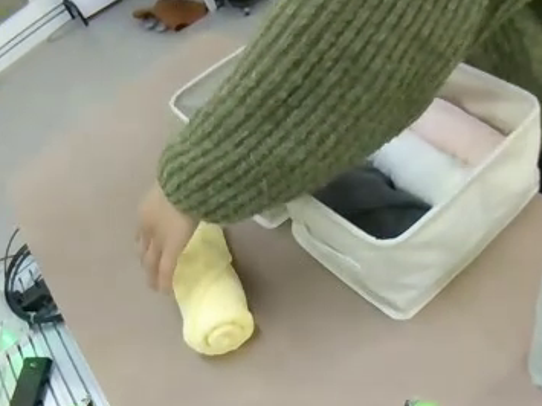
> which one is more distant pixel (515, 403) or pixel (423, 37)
pixel (515, 403)
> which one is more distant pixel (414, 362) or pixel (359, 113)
pixel (414, 362)
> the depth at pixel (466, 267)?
63.8 centimeters
